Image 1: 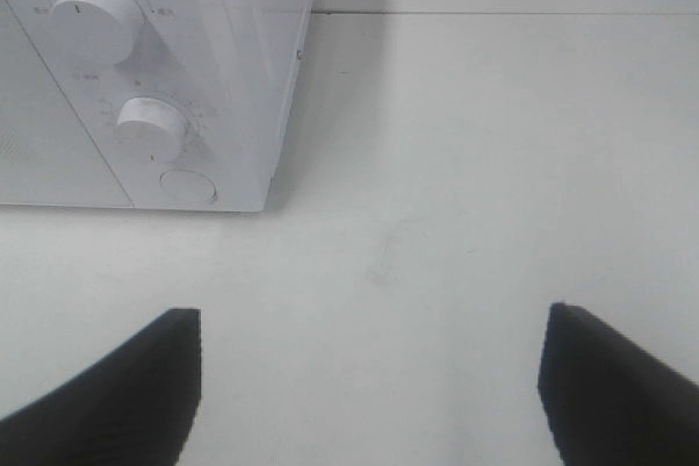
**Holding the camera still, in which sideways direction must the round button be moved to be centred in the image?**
right

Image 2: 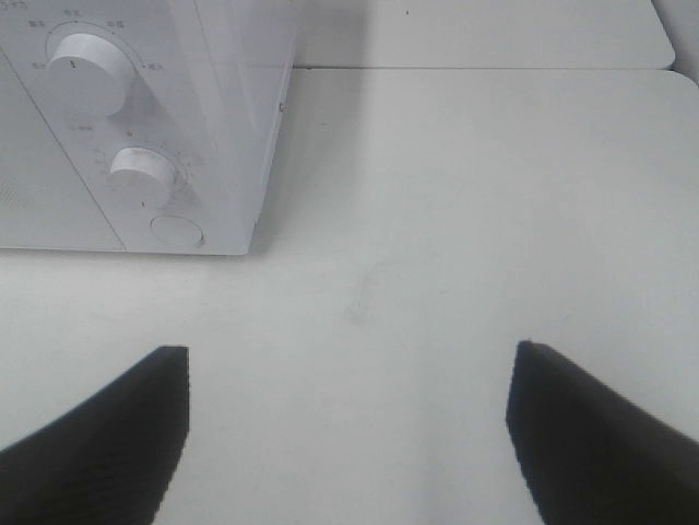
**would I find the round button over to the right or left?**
left

